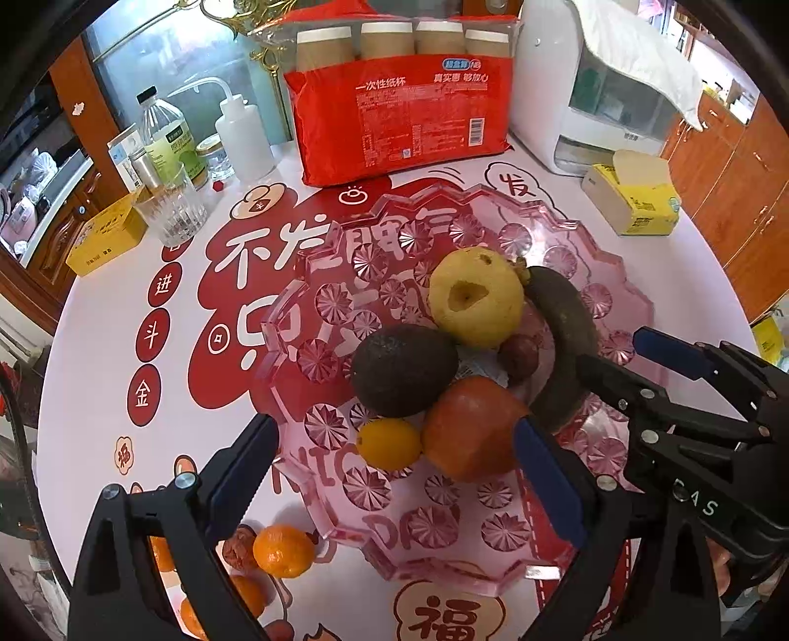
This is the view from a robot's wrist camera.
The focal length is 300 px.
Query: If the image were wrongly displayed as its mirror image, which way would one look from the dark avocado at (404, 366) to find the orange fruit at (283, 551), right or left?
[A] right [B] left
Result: A
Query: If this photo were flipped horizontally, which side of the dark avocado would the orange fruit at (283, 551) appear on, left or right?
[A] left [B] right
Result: B
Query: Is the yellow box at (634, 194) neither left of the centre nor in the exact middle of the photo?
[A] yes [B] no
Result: A
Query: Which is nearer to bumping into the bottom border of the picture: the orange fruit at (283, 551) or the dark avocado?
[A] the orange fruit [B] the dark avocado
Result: A
